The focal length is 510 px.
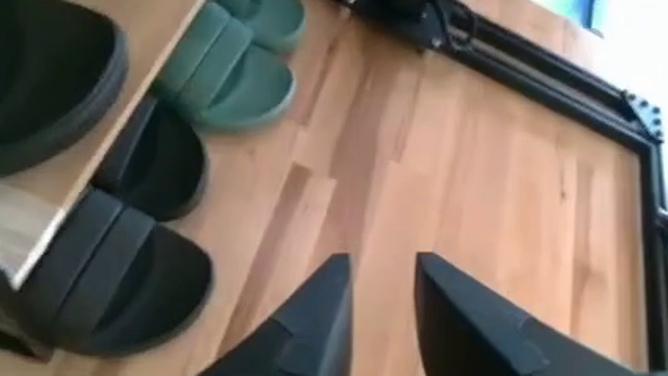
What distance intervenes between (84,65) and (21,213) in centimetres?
7.5

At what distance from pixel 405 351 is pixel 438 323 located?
0.366m

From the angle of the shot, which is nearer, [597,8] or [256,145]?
[256,145]

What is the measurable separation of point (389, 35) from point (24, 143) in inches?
17.39

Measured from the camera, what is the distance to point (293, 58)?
52.3 cm

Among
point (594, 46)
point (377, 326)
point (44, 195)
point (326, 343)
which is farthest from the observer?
point (594, 46)

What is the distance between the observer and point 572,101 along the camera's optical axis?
2.070 ft

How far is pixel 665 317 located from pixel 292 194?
0.412 metres

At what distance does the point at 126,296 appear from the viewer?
34.9 cm

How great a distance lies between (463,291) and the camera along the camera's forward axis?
84mm

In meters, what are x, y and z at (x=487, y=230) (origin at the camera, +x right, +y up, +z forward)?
(0.156, -0.043, 0.515)

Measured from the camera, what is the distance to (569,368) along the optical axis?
0.060m

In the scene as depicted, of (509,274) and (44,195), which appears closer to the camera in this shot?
(44,195)

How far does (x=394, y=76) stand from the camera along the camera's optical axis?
0.561 metres

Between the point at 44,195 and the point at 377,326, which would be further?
the point at 377,326

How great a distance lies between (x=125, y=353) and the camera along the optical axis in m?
0.345

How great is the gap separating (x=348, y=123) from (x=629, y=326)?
35.8 centimetres

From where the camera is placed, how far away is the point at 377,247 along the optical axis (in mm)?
463

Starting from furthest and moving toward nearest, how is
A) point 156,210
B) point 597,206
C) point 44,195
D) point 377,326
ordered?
point 597,206 → point 377,326 → point 156,210 → point 44,195

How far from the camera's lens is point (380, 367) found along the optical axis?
0.417 m

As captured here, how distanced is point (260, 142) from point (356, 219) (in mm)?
113

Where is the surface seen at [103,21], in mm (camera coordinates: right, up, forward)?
(-116, 84, 255)

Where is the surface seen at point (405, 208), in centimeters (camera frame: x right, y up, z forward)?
(6.9, -2.0, 49.3)
